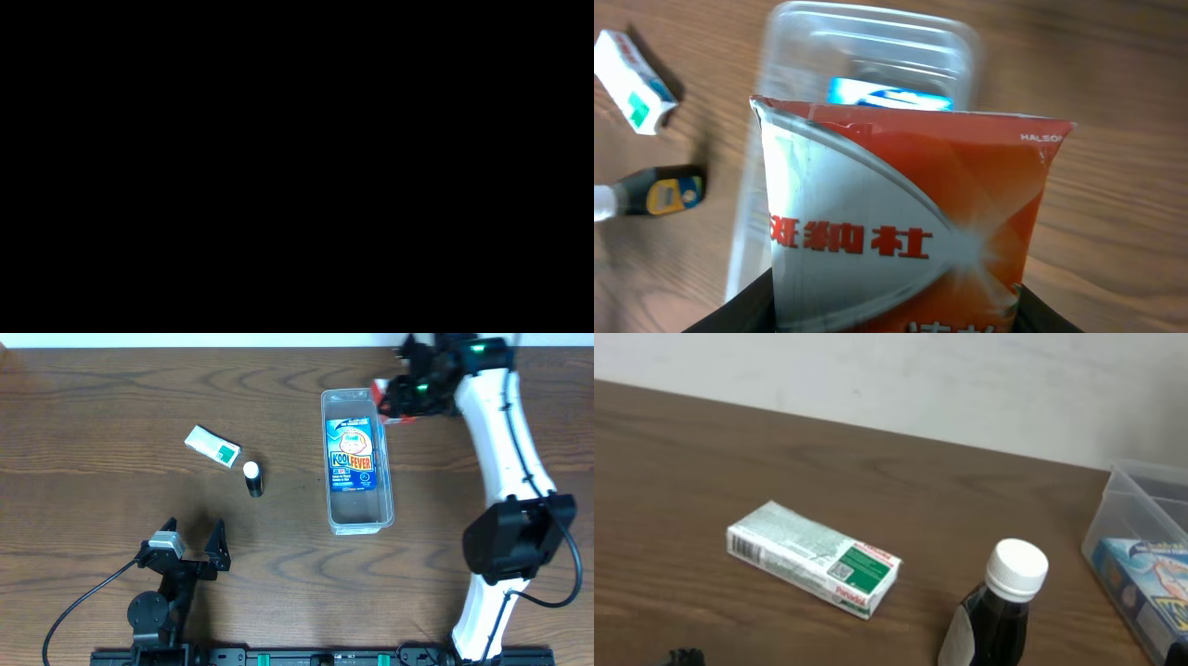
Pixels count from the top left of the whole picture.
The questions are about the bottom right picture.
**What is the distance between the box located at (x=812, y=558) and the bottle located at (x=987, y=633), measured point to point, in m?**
around 0.141 metres

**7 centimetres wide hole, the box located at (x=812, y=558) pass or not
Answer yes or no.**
yes

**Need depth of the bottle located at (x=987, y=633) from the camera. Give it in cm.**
around 25.9 centimetres

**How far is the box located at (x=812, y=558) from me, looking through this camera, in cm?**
around 33.8 centimetres

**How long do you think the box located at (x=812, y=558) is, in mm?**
around 123 millimetres

